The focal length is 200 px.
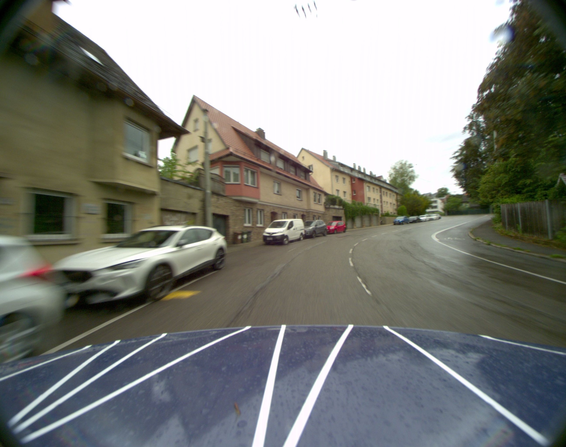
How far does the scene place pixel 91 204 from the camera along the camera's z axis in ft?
20.6

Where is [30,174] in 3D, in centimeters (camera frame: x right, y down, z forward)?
(-646, -129, 505)

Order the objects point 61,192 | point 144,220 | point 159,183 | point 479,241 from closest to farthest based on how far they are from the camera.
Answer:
1. point 61,192
2. point 144,220
3. point 159,183
4. point 479,241

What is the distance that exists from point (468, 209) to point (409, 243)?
8127 cm

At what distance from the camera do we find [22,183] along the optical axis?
4.95 meters

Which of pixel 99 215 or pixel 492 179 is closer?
pixel 99 215

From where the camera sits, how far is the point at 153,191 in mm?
7783

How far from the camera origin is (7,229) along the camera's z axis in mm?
4716

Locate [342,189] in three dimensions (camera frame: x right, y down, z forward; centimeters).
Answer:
(1150, -712, 3929)

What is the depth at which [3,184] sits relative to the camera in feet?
14.1

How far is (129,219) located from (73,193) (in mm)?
1842

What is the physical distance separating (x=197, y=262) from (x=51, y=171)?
4.71 m

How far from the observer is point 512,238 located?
11.3 meters

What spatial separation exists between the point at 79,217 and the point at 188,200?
5.02m

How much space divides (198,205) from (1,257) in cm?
963

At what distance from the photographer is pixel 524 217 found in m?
10.5

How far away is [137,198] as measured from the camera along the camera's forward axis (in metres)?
7.67

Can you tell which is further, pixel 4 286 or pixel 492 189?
pixel 492 189

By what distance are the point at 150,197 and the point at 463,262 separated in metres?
12.6

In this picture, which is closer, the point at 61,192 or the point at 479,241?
the point at 61,192

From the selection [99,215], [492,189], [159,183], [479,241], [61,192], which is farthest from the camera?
[492,189]

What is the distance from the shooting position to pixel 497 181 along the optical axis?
1568 centimetres

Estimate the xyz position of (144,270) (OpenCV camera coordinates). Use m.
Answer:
(-2.64, 0.85, 3.75)
